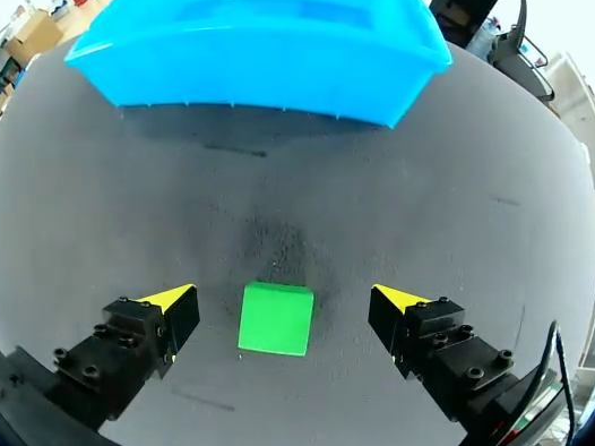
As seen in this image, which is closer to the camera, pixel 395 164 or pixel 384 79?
pixel 384 79

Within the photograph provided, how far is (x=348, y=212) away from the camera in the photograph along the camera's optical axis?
0.127 metres

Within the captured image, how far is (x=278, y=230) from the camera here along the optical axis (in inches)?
4.89

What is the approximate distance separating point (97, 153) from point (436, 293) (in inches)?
9.77

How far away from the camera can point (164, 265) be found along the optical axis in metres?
0.118

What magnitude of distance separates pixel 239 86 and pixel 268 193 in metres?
0.065

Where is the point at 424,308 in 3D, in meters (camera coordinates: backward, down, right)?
(-0.076, 0.032, 0.047)

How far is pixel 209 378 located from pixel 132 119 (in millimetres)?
178

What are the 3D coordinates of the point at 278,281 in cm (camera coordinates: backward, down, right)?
(-12.0, 3.0, -0.9)

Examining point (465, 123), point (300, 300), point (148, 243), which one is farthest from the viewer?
point (465, 123)

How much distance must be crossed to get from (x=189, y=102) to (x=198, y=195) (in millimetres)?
67

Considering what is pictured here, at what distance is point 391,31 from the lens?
115 millimetres

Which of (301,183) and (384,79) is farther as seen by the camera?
(301,183)

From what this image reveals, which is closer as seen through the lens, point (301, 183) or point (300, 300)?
point (300, 300)

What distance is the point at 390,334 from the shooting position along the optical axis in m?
0.087

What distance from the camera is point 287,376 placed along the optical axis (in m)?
0.112

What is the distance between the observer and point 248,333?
88 millimetres

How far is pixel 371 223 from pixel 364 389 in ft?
0.327

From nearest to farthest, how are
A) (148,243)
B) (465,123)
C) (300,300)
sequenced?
(300,300) → (148,243) → (465,123)

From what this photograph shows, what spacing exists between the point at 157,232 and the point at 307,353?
106mm

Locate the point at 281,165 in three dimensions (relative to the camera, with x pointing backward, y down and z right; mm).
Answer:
(-130, -32, -9)

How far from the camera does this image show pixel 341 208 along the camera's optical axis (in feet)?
0.418

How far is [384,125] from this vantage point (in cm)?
13.7
